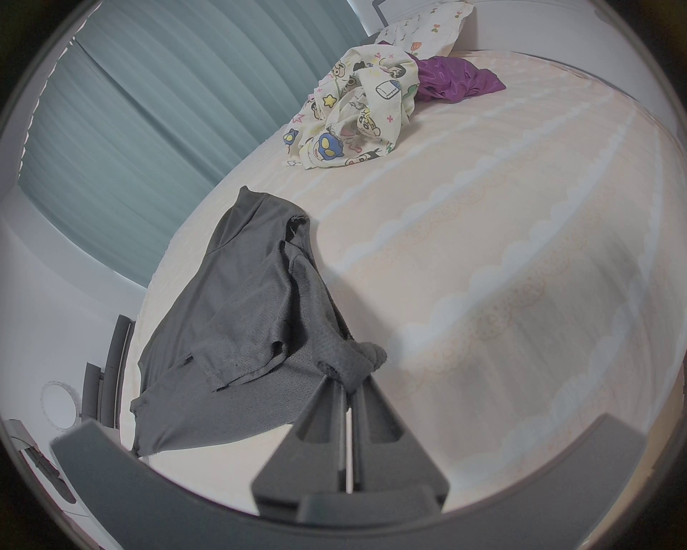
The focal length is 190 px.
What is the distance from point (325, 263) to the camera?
0.516 feet

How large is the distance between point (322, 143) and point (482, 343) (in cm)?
26.2

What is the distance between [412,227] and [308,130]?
0.260m

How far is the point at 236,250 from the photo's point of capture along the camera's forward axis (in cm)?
25.4

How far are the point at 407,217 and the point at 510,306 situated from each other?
0.314 feet

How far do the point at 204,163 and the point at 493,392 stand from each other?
177.6cm

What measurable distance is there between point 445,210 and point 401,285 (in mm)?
69

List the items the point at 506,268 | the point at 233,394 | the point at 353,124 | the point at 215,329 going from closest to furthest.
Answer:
the point at 506,268, the point at 233,394, the point at 215,329, the point at 353,124

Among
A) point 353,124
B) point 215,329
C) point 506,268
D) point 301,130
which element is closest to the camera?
point 506,268

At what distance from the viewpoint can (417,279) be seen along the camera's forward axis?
0.112 m

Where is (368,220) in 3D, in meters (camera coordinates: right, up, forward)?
(0.022, 0.048, 0.158)

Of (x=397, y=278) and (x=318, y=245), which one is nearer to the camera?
(x=397, y=278)

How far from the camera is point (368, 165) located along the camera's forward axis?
0.670 feet

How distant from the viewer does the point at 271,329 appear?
132mm

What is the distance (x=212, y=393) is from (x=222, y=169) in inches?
63.32

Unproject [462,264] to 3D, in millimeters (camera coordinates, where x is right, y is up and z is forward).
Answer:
(73, 7, 102)

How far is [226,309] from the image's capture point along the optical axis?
179mm

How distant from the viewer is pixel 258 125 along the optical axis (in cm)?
104.1

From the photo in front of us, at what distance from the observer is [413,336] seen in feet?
0.319

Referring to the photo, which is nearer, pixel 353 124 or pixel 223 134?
pixel 353 124

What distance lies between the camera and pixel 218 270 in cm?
25.6

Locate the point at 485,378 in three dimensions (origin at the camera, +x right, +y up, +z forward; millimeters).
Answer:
(69, -50, 69)

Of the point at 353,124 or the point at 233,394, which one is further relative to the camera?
the point at 353,124
